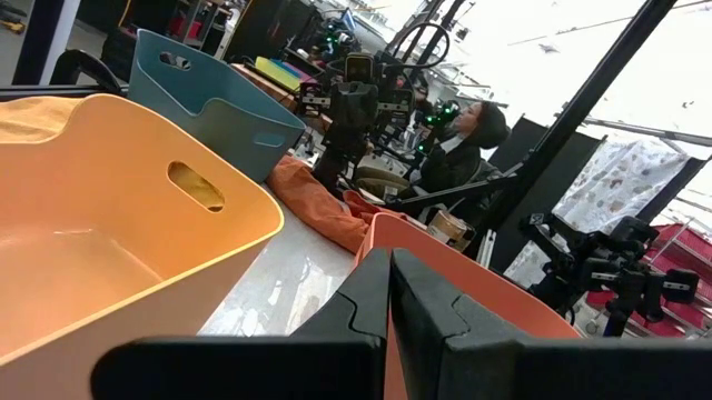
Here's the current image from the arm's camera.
camera depth of pixel (x=664, y=181) - 2.6 m
pixel (x=557, y=51) vs pixel (x=596, y=153) farther - pixel (x=557, y=51)
Distance (pixel (x=27, y=180), pixel (x=557, y=51)) - 5.2 m
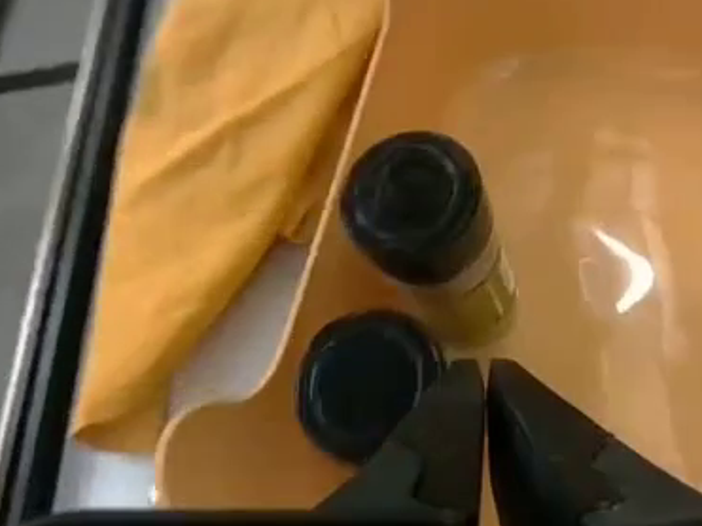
camera depth of pixel (x=610, y=161) - 0.3 m
pixel (x=290, y=296) vs pixel (x=74, y=137) farther - pixel (x=74, y=137)
Distance (pixel (x=74, y=137), pixel (x=290, y=296)) - 0.2 m
